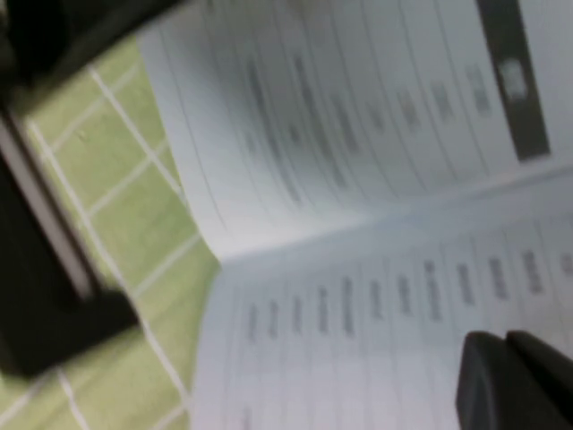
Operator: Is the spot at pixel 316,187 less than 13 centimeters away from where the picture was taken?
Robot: no
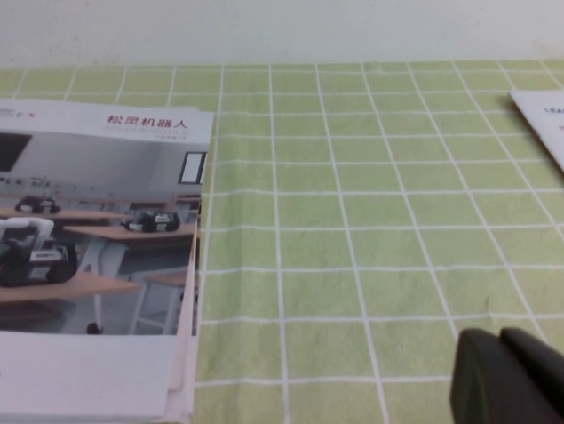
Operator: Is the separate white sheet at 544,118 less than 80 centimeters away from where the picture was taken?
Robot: yes
